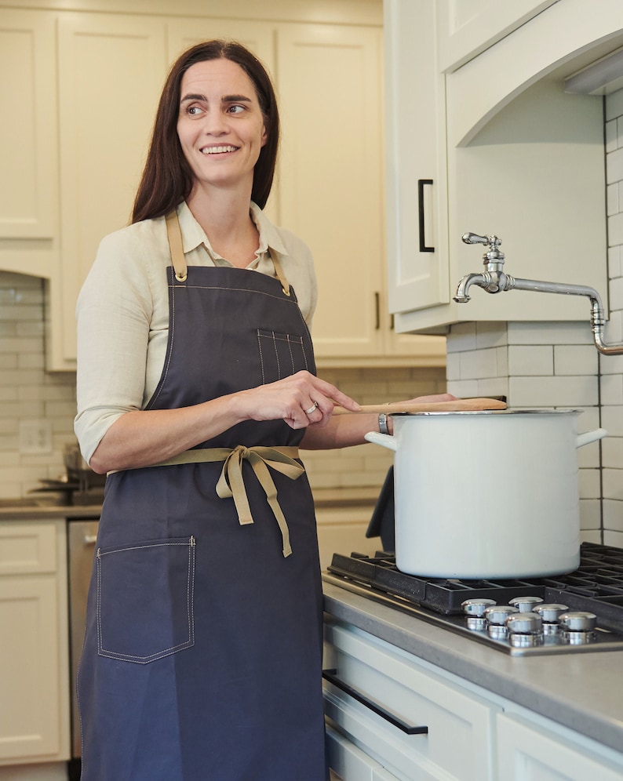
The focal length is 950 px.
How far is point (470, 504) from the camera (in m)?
1.316
